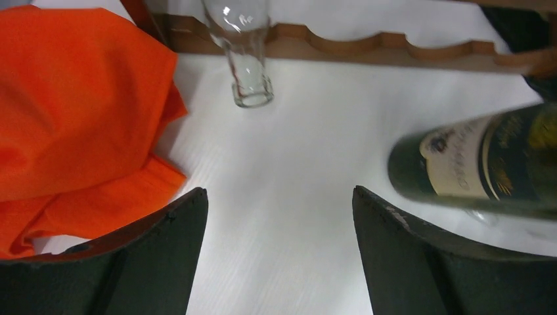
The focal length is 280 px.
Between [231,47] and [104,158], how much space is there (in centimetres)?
12.0

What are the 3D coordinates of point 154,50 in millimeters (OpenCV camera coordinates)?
(-94, -79, 206)

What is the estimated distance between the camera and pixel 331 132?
0.946 ft

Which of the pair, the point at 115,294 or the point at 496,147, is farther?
the point at 496,147

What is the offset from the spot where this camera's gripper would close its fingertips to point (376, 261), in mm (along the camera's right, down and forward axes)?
(39, 22, -39)

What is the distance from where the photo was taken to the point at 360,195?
0.132 m

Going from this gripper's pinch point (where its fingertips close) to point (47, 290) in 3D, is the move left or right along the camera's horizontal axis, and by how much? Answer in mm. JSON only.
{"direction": "left", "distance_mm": 40}

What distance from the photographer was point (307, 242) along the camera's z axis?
277 millimetres

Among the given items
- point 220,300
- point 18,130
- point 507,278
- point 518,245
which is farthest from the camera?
point 518,245

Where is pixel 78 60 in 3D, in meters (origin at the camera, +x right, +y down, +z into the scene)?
(-0.138, -0.066, 0.189)

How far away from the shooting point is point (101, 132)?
7.44 inches

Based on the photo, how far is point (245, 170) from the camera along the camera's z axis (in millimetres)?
271

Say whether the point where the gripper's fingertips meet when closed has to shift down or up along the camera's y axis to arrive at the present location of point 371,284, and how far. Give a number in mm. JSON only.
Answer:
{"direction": "down", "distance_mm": 34}

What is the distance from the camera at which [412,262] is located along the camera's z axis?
0.266ft

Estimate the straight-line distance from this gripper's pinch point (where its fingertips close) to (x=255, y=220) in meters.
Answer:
0.129

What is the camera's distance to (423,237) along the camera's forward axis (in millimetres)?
82

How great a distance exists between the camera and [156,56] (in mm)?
206

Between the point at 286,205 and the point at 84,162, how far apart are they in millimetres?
167

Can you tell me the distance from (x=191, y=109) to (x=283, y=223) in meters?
0.139

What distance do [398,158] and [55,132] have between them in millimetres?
274

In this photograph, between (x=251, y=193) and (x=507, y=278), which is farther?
(x=251, y=193)

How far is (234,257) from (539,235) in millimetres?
345

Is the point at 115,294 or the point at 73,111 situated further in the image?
the point at 73,111

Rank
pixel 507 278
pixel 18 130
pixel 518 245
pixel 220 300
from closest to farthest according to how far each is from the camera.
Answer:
1. pixel 507 278
2. pixel 18 130
3. pixel 220 300
4. pixel 518 245

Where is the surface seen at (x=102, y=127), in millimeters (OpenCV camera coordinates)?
(-121, -21, 188)

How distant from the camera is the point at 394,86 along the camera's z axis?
0.997 feet

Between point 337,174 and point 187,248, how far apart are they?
196 mm
